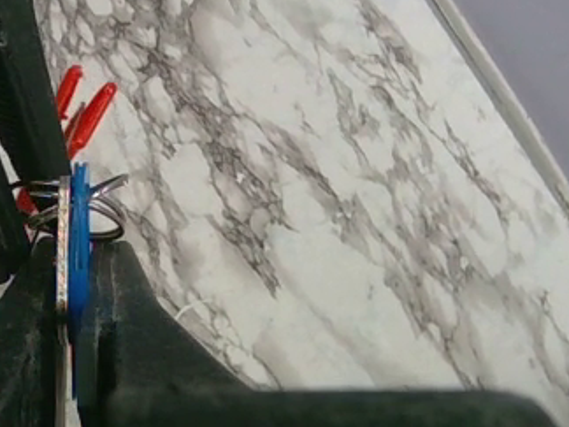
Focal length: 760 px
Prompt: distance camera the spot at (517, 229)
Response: Close to 710 millimetres.

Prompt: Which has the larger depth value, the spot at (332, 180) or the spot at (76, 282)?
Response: The spot at (332, 180), I'd say.

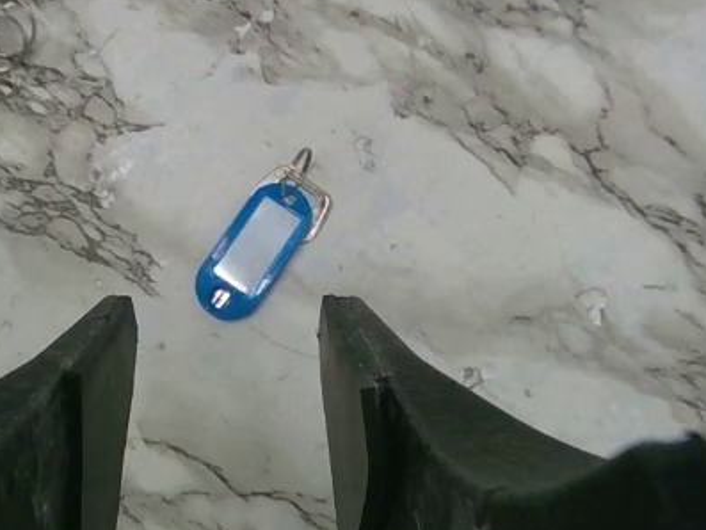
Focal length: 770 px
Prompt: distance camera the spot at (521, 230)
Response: Close to 252 millimetres.

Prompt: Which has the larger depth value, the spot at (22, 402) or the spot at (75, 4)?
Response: The spot at (75, 4), I'd say.

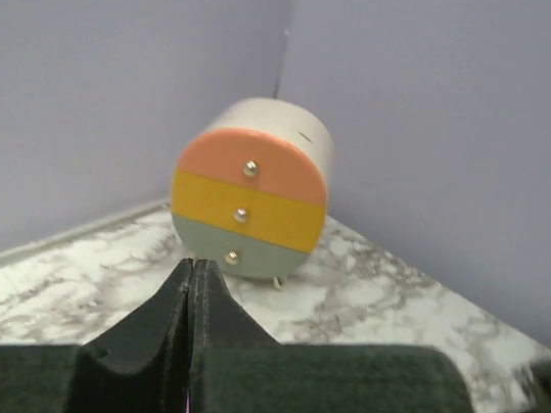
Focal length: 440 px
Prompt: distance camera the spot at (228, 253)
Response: Close to 676 millimetres.

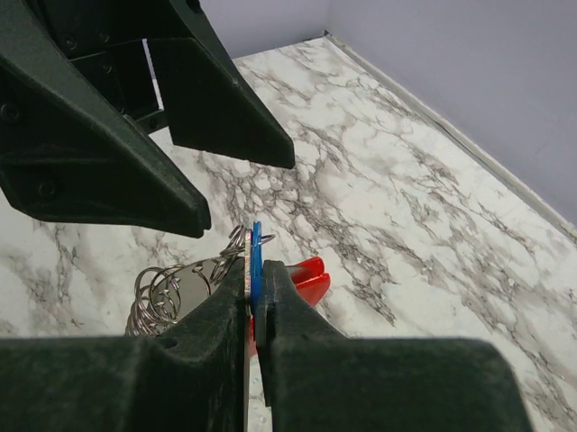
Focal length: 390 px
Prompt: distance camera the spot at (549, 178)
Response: Close to 613 millimetres.

